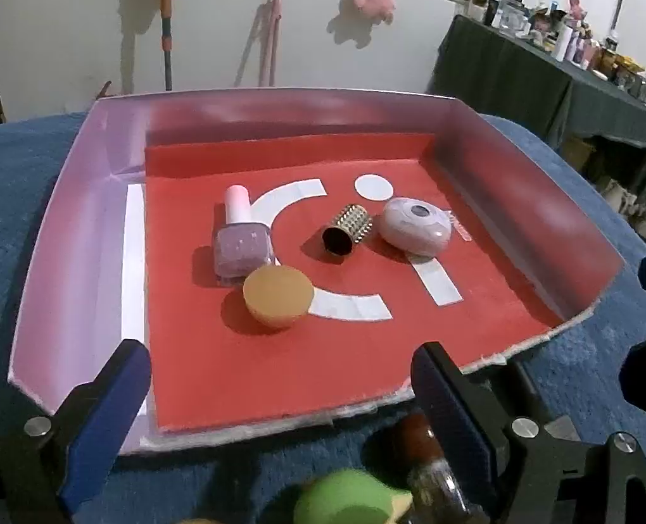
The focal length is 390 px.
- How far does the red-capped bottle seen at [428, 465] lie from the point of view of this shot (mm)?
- ~147 millimetres
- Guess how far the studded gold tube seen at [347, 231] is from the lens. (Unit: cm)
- ~25.1 centimetres
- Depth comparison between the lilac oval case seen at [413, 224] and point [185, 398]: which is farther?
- The lilac oval case seen at [413, 224]
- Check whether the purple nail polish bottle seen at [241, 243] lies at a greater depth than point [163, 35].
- No
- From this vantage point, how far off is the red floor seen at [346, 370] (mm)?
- ~197 millimetres
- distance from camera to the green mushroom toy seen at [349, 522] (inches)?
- ~4.7 inches
